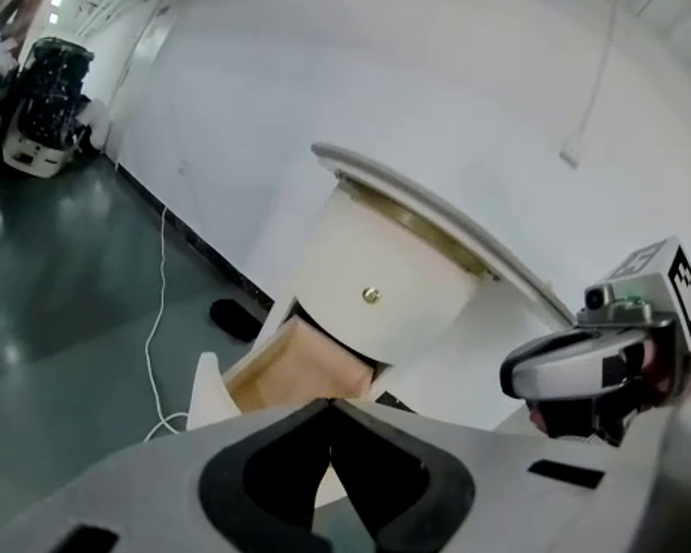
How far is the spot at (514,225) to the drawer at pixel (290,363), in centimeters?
89.2 centimeters.

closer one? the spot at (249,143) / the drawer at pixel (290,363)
The drawer at pixel (290,363).

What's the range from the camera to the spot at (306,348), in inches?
20.5 inches.

